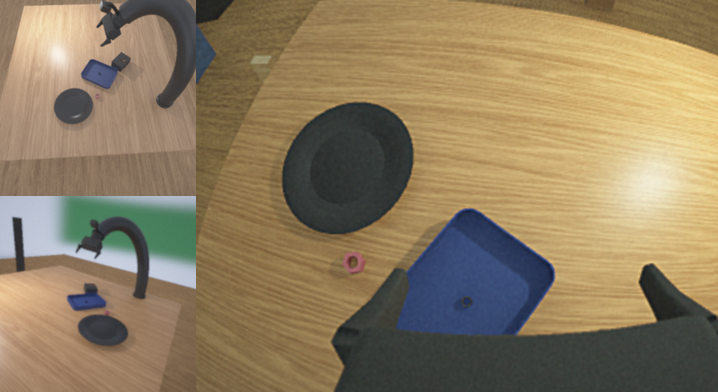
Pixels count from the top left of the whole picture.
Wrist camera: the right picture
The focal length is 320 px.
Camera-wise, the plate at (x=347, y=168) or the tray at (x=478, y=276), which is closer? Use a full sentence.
Between the plate at (x=347, y=168) and the tray at (x=478, y=276), the one more in the foreground is the tray.
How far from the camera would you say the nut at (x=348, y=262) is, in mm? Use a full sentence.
Relative to the camera, the nut at (x=348, y=262) sits at a depth of 395 mm.
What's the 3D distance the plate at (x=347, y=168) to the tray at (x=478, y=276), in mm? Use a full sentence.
The actual distance between the plate at (x=347, y=168) and the tray at (x=478, y=276) is close to 242 mm.
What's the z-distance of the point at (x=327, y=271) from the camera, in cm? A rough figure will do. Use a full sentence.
The point at (x=327, y=271) lies at roughly 40 cm from the camera.
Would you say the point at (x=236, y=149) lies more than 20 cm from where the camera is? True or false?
True
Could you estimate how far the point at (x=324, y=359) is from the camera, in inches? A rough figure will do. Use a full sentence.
In camera coordinates, the point at (x=324, y=359) has a depth of 14 in.
